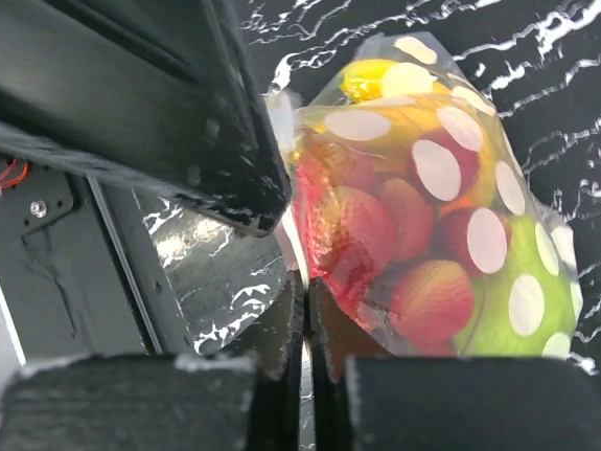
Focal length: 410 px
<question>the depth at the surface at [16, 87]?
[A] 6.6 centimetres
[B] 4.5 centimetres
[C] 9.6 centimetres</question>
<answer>[A]</answer>
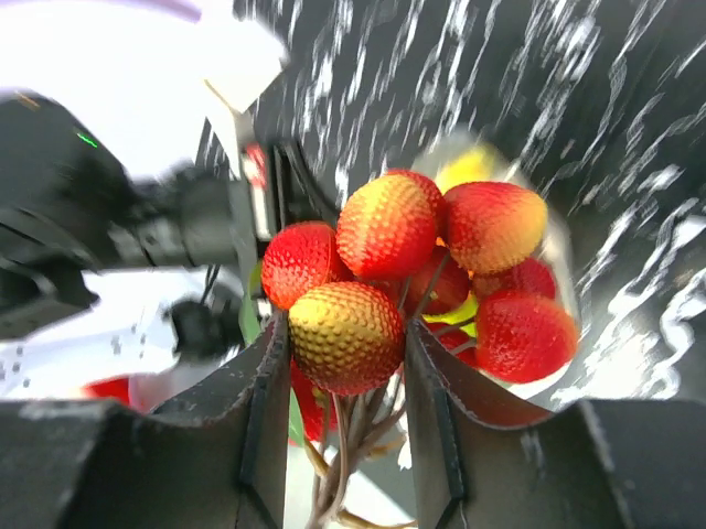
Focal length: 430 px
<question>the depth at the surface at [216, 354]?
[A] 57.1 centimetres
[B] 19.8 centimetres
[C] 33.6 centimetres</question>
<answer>[A]</answer>
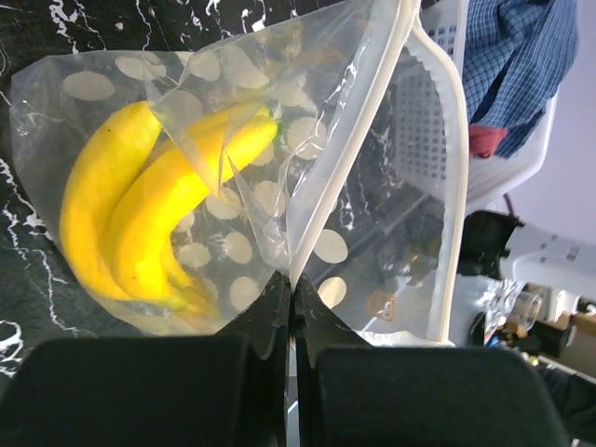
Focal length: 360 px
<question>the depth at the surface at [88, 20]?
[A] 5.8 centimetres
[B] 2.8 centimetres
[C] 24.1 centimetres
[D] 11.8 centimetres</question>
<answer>[C]</answer>
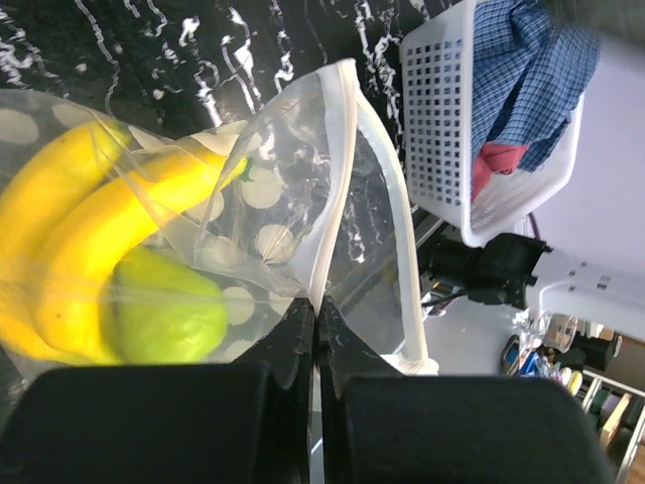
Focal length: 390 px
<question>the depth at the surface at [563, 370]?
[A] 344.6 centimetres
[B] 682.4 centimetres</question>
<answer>[A]</answer>
